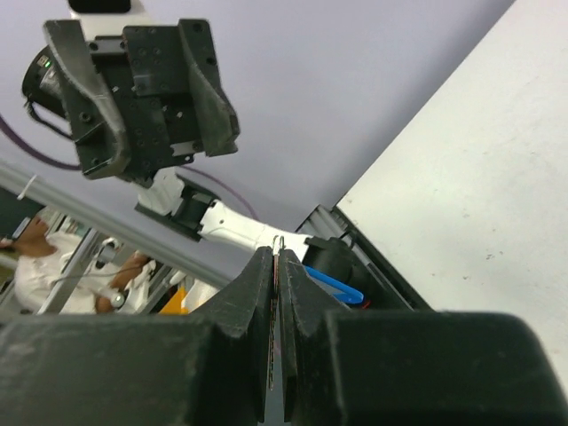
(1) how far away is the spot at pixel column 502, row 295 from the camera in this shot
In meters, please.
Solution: Around 0.448 m.
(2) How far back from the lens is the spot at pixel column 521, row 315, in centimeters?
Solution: Its depth is about 42.1 cm.
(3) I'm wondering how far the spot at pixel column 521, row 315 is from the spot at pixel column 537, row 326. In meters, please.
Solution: Around 0.021 m.
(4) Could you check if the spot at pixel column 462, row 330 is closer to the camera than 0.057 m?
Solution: Yes
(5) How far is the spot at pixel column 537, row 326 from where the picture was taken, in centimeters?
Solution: Roughly 40.2 cm from the viewpoint.
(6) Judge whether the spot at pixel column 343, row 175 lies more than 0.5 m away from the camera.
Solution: Yes
